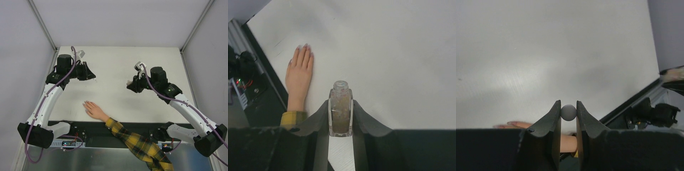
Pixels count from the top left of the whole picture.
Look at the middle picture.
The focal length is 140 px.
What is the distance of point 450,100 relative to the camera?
1.060ft

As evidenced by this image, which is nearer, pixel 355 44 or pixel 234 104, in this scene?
pixel 355 44

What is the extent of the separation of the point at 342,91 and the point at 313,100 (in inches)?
12.36

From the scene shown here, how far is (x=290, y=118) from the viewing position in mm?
360

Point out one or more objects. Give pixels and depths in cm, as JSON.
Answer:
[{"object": "uncapped glitter nail polish bottle", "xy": [341, 107], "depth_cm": 11.1}]

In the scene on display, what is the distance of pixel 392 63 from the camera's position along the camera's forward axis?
37.8 centimetres

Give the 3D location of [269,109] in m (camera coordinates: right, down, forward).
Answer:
(-0.230, 0.069, 0.437)

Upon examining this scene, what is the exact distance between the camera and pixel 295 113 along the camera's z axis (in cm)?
36.6

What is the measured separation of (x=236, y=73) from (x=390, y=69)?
46.8 centimetres

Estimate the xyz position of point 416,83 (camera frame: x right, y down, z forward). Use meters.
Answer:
(0.188, -0.009, 0.351)

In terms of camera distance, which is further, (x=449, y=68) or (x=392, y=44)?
(x=392, y=44)

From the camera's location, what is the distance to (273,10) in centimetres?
55.3

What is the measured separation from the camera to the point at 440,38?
36.0cm

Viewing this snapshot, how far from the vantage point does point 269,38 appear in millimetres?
520

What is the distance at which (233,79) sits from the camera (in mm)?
519

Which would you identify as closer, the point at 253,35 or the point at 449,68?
the point at 449,68

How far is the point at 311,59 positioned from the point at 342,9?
20.4cm

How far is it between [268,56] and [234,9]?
0.303 m
